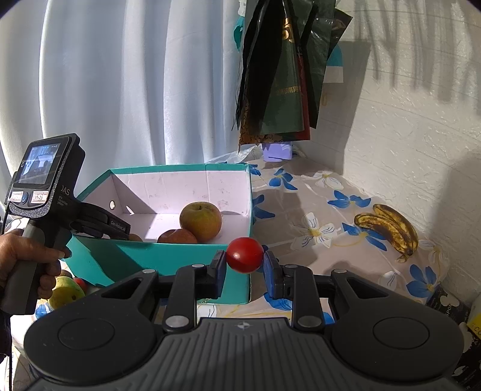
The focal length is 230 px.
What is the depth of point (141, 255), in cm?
22.8
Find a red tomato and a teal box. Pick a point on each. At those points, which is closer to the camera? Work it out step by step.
Red tomato: pixel (244, 251), depth ≈ 12.8 cm
Teal box: pixel (149, 197), depth ≈ 43.2 cm
Depths: 12.8 < 43.2
Closer to the camera: red tomato
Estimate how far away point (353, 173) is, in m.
0.550
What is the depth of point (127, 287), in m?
0.075
